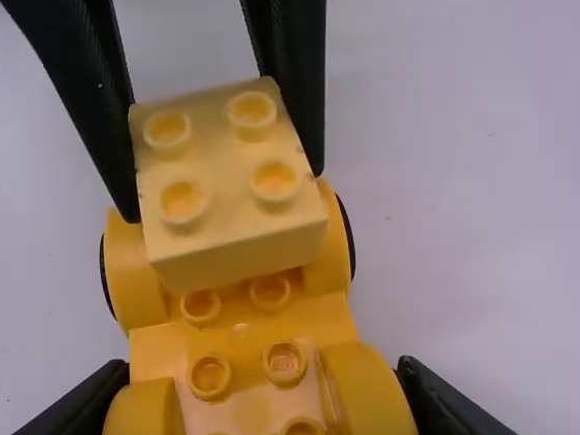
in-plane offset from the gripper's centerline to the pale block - Left by 1 cm, up by 5 cm.
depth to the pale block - 8 cm.
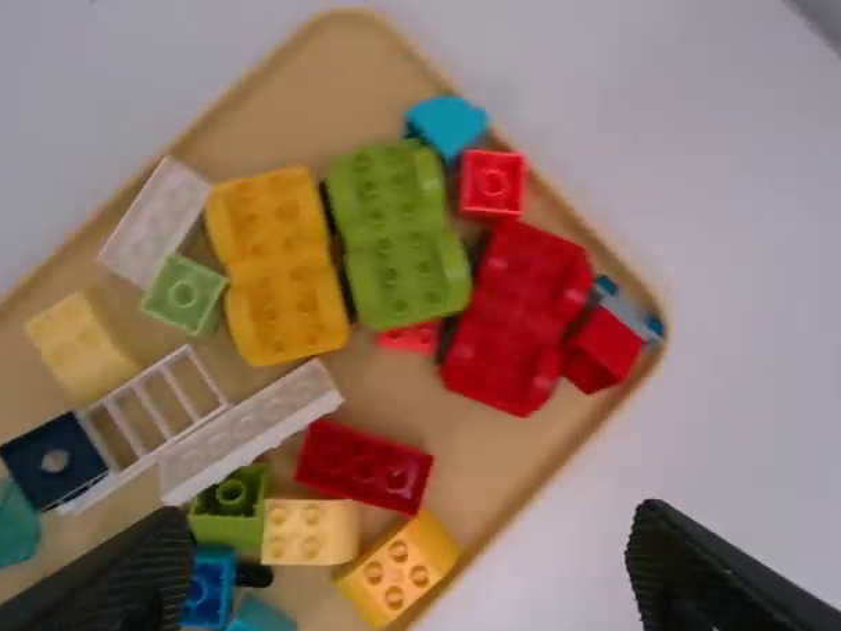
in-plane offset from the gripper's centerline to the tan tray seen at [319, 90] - Left by 5 cm, up by 6 cm.
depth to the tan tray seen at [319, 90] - 30 cm.
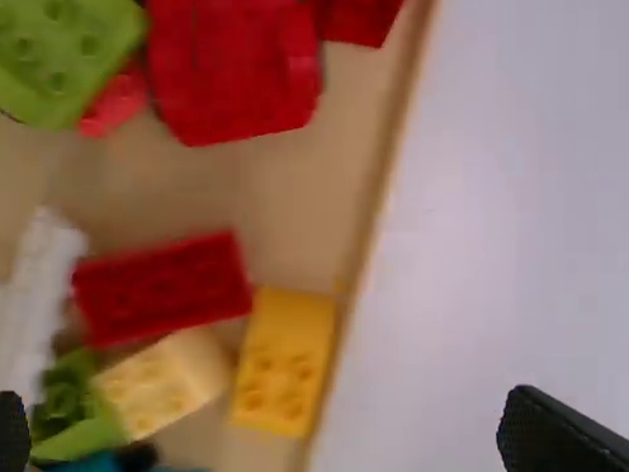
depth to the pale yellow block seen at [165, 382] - 19 cm.
